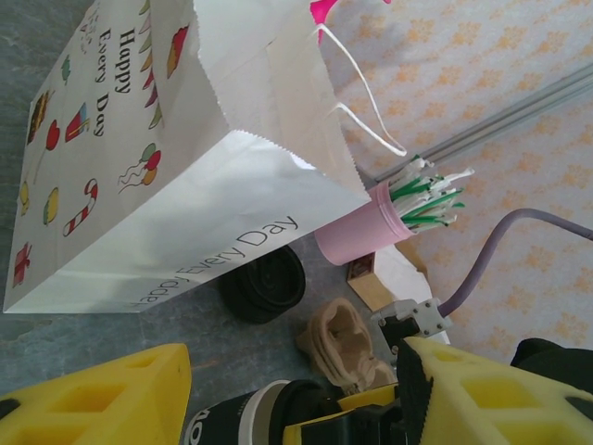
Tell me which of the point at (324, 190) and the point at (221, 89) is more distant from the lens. The point at (221, 89).
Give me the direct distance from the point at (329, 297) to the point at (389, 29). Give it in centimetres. Approximately 50.3 centimeters.
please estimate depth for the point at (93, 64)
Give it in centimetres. Approximately 24.4 centimeters.
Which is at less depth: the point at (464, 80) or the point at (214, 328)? The point at (214, 328).
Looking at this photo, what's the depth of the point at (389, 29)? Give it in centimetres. Approximately 67.2 centimeters.
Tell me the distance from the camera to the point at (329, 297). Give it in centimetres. Approximately 62.4 centimeters.
